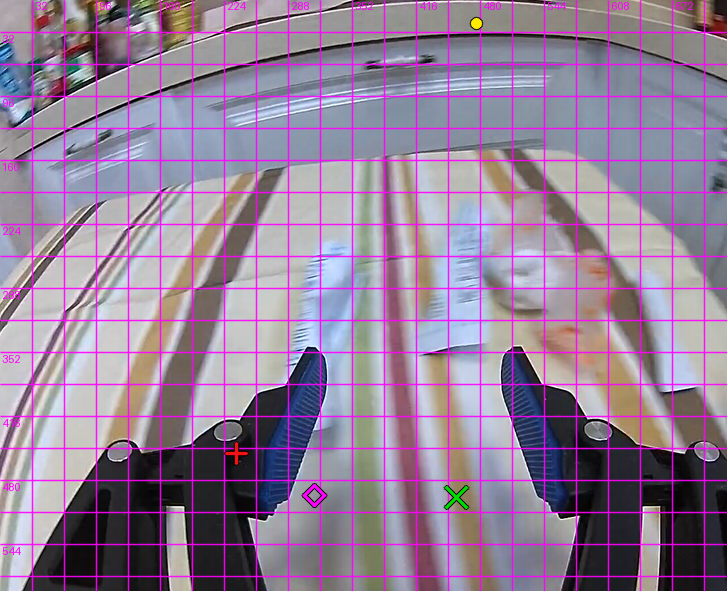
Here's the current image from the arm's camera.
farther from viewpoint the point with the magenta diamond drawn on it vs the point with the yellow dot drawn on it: the point with the yellow dot drawn on it
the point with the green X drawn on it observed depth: 0.149 m
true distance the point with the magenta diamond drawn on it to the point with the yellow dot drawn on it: 0.670 m
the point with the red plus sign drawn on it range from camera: 0.076 m
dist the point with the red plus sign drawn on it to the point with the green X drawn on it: 0.113 m
